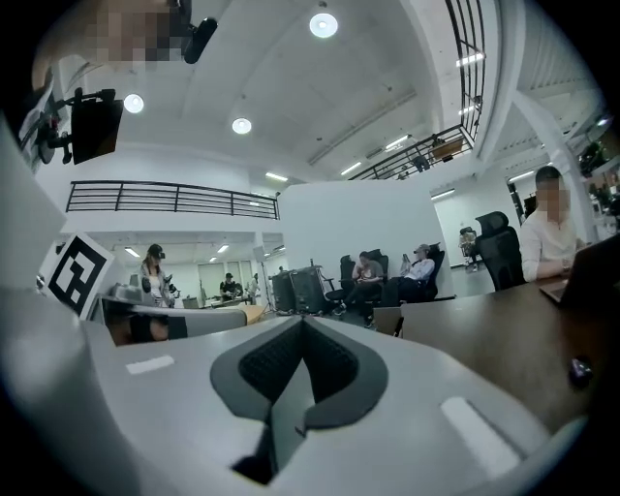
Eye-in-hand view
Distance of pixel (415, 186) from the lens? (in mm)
2164 mm
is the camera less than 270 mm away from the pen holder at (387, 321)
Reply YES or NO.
NO
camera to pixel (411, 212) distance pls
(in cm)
221.0 cm
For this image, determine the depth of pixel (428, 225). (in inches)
79.3 in
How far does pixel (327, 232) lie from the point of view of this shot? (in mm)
3417 mm
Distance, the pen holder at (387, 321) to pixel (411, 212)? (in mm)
2532 mm
